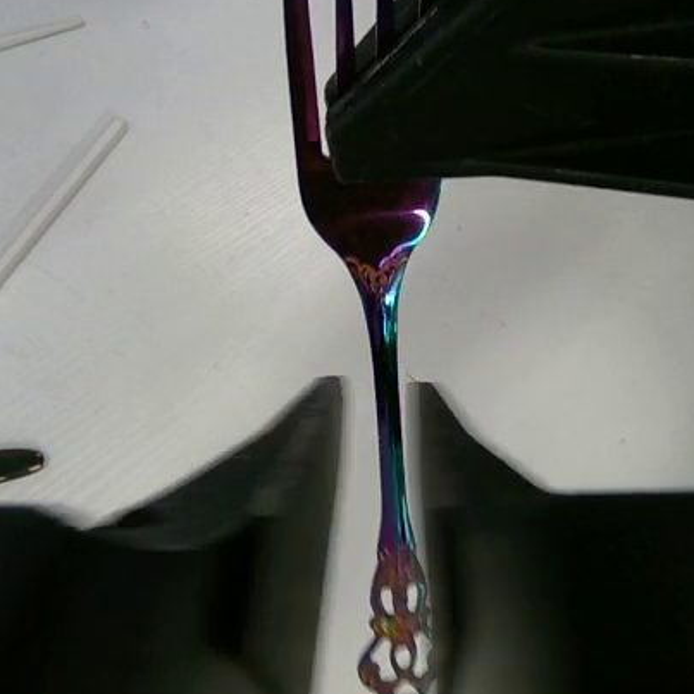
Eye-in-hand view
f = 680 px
The forward distance from the fingertips along the gripper's axis to the iridescent fork at (x=359, y=214) is 0.01 m.
